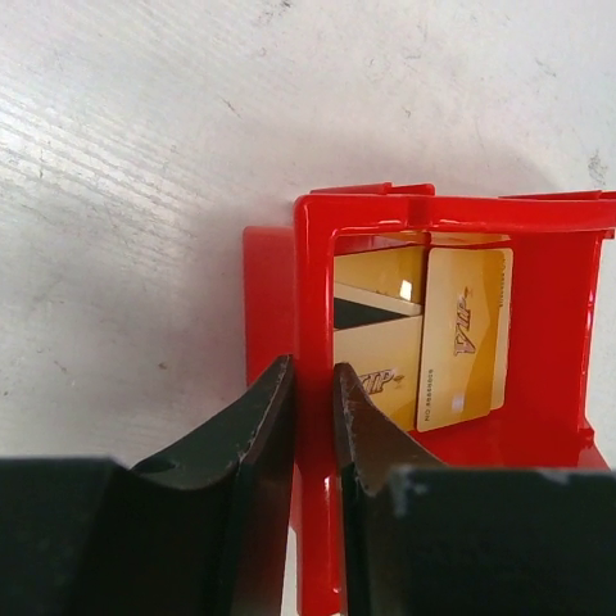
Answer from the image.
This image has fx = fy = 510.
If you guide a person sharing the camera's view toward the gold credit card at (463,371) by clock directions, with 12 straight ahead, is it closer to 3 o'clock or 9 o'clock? 3 o'clock.
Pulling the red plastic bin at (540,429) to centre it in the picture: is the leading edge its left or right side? Left.
